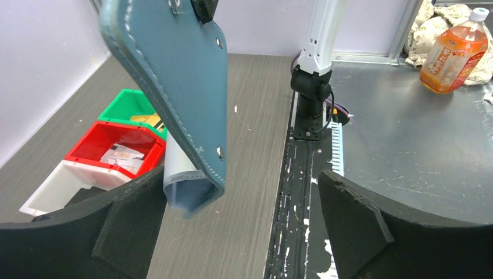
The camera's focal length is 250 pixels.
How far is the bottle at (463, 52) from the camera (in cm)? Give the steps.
True size ≈ 11.0 cm
Edges: (439, 35), (477, 63)
Size in pixels = √((477 − 439)² + (63 − 35)²) = 47 px
Depth = focal length × true size ÷ size in pixels = 250 × 11.0 ÷ 47 = 58.5 cm
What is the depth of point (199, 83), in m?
0.100
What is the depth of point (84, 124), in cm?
72.0
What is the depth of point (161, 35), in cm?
7.7
